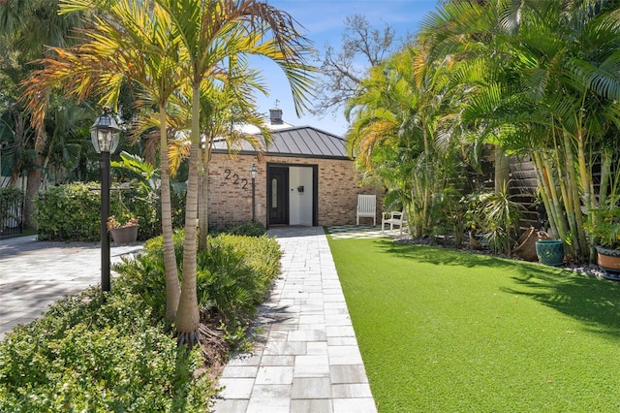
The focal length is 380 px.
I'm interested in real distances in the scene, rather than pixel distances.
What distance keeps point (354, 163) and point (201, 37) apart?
34.5 ft

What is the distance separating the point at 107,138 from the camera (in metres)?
4.13

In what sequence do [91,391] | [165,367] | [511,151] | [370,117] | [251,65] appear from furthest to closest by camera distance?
[370,117], [511,151], [251,65], [165,367], [91,391]

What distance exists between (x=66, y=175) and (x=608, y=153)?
18948 mm

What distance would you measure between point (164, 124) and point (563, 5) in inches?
243

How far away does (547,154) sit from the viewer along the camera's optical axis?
6.77m

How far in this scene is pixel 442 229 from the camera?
31.0 feet

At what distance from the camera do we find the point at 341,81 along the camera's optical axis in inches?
789

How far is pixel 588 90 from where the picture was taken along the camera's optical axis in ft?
18.9

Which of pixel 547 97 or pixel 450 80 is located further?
pixel 450 80

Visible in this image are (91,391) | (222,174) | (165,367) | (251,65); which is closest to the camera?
(91,391)

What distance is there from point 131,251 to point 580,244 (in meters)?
9.24

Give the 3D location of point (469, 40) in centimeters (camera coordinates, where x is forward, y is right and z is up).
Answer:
(694, 289, 301)

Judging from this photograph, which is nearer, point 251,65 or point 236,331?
point 236,331

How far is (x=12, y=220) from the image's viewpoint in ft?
41.4

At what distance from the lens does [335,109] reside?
20.3m

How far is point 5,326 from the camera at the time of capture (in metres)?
3.98

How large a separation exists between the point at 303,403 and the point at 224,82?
4.09 m

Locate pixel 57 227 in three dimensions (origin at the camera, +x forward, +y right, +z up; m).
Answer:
(10.79, -7.11, -0.59)

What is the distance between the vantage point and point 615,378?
2740 mm

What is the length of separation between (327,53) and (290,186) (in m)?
7.91

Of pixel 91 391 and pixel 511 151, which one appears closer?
pixel 91 391

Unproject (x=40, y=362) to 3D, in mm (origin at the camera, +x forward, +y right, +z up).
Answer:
(2291, -1614, -930)
